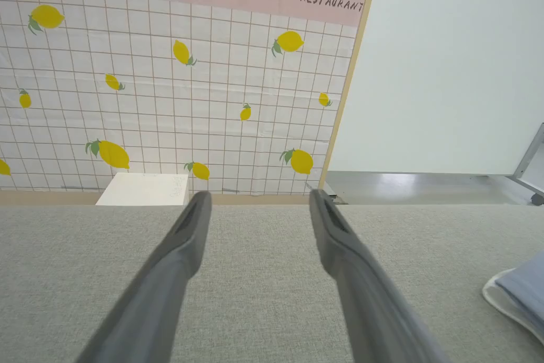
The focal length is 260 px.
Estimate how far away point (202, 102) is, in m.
0.738
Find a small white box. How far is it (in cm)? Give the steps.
Position in the image: (135, 188)
Edge pixels: (106, 188), (187, 190)
Size in the image = √((187 - 106)² + (190 - 188)²) = 81 px
Actual size ≈ 23.2 cm
Depth = focal length · actual size / size in the image = 260 · 23.2 / 81 = 74.5 cm
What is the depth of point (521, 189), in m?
1.319
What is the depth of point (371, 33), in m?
0.862
